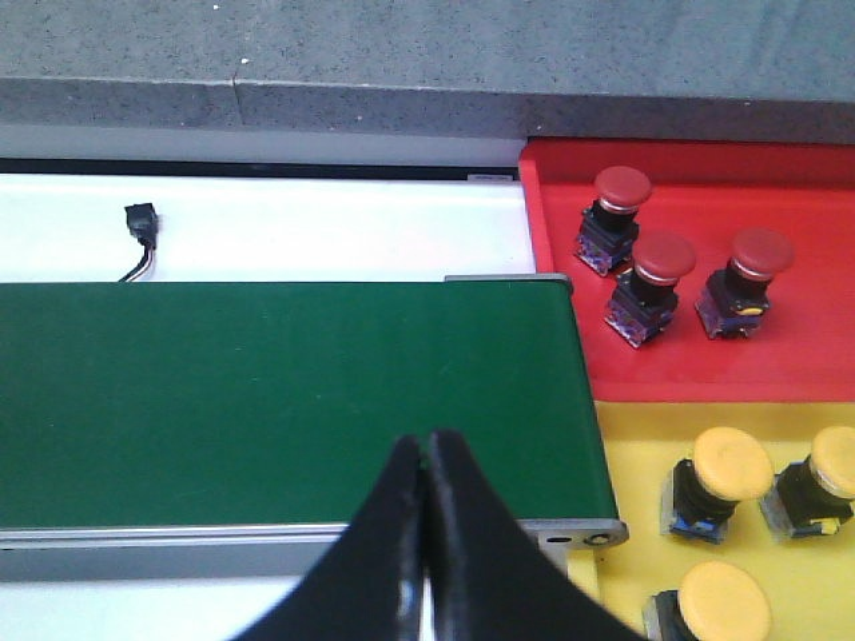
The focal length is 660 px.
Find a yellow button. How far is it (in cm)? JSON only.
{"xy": [723, 601], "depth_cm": 27.8}
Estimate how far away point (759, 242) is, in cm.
40.9
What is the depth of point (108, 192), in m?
0.541
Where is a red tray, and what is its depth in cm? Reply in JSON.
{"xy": [714, 187], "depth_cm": 55.4}
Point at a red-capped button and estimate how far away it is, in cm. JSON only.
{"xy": [621, 186], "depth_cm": 44.4}
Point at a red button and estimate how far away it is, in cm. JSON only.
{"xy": [663, 254], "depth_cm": 40.4}
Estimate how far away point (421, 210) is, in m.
0.539
